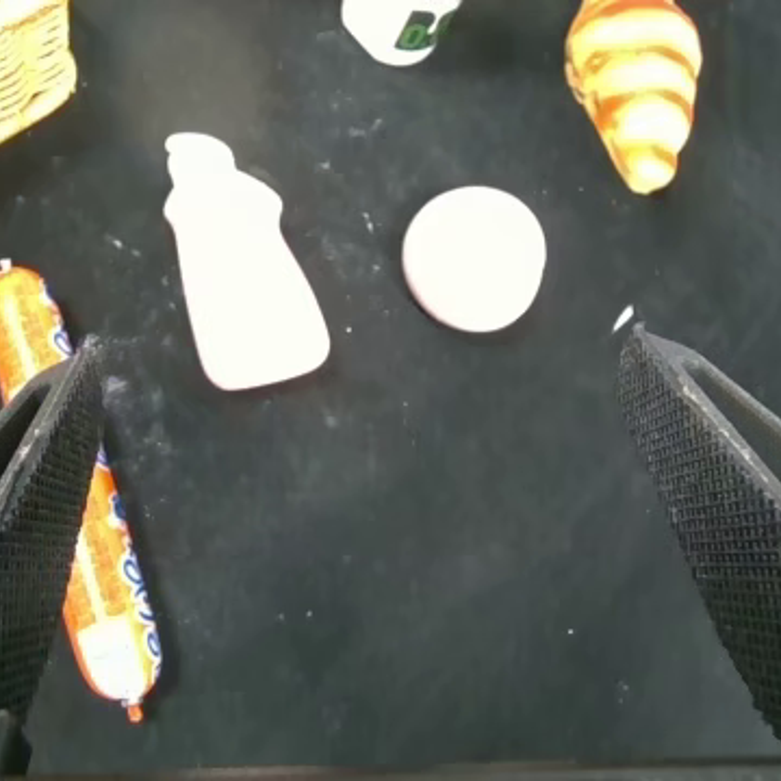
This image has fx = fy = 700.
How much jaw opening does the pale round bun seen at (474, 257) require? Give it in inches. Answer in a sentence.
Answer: The true width of the pale round bun seen at (474, 257) is 2.6 inches.
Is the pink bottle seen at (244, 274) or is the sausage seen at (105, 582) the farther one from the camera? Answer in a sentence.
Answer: Between the pink bottle seen at (244, 274) and the sausage seen at (105, 582), the more distant from the lens is the pink bottle.
